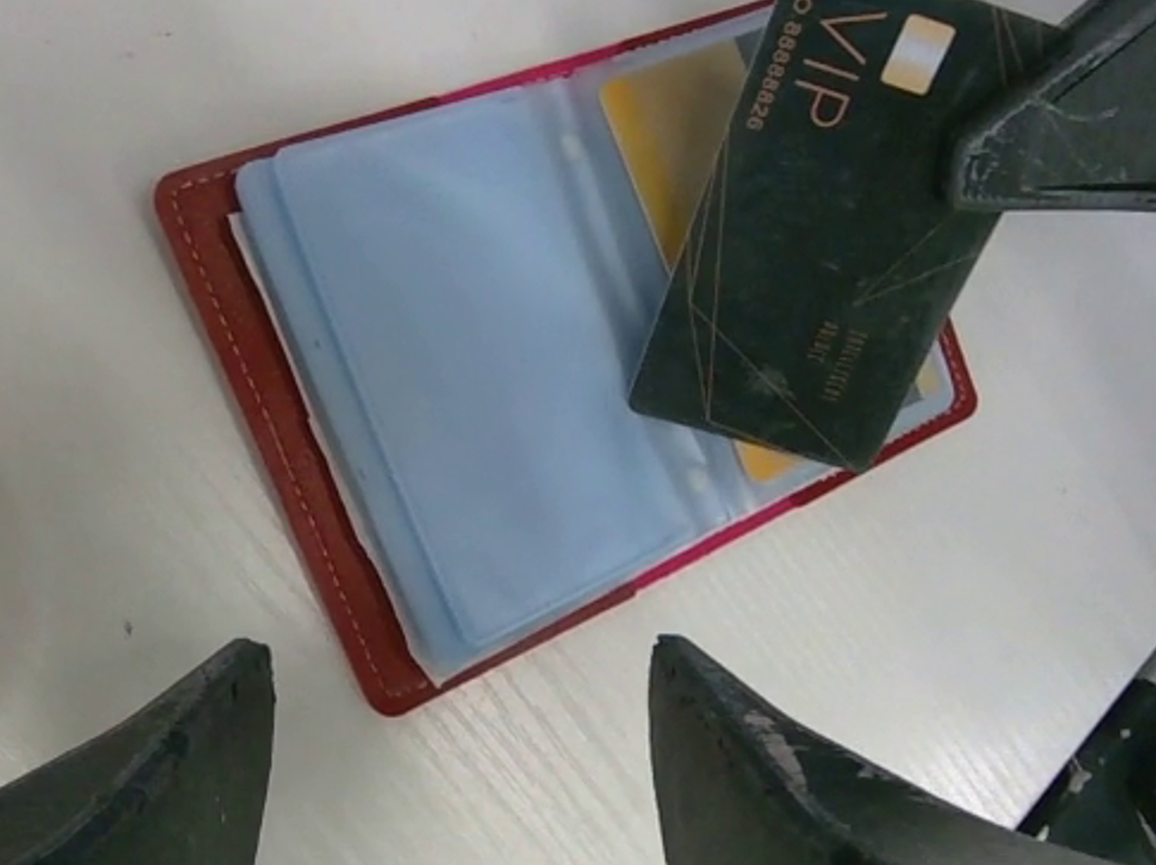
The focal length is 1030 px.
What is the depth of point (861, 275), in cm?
19.0
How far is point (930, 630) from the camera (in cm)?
23.8
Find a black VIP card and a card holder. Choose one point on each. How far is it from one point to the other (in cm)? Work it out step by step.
Black VIP card: at (830, 256), depth ≈ 18.9 cm
Card holder: at (444, 227), depth ≈ 18.7 cm
Difference in the image plane ≈ 7.1 cm
Depth difference = 18.9 - 18.7 = 0.2 cm
Straight-line distance = sqrt(difference in the image plane^2 + depth difference^2) = sqrt(7.1^2 + 0.2^2) = 7.1 cm
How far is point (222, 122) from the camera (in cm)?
18.5
